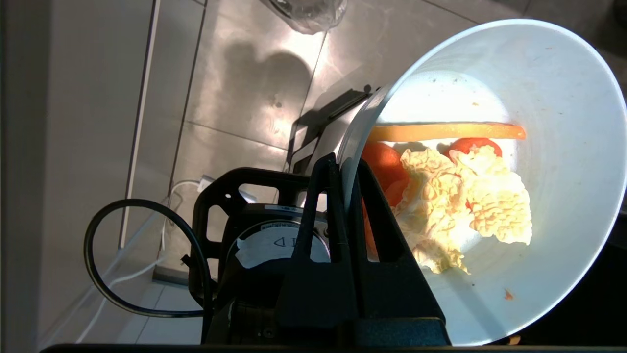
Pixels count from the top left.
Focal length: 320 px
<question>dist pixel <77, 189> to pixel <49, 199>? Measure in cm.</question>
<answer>6.4</answer>
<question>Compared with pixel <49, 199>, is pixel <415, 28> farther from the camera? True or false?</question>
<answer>true</answer>
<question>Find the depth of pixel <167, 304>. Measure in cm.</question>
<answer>113.6</answer>
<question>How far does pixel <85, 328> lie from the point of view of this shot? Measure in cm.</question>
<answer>65.9</answer>
